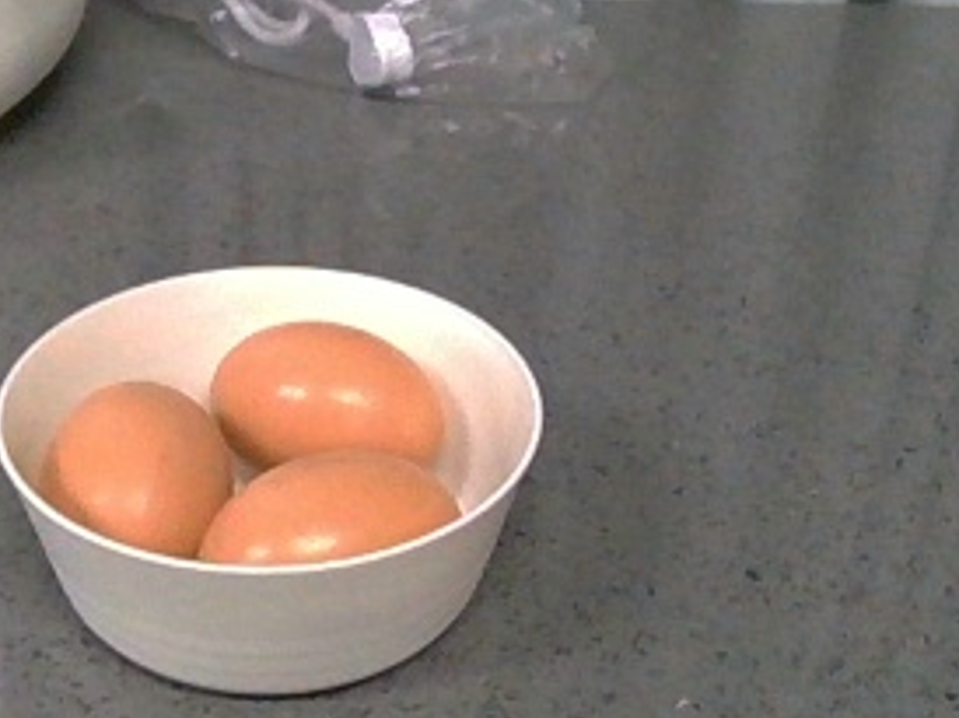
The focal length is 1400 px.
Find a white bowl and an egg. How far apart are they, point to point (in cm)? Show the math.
White bowl: pixel (204, 625), depth: about 27.1 cm
Egg: pixel (327, 506), depth: about 27.6 cm
Offset across the image: about 3.3 cm
Depth offset = 27.6 - 27.1 = 0.5 cm
Total distance = sqrt(offset across the image^2 + depth offset^2) = sqrt(3.3^2 + 0.5^2) = 3.3 cm
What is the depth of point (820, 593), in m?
0.317
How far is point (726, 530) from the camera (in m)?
0.337
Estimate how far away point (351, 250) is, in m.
0.470
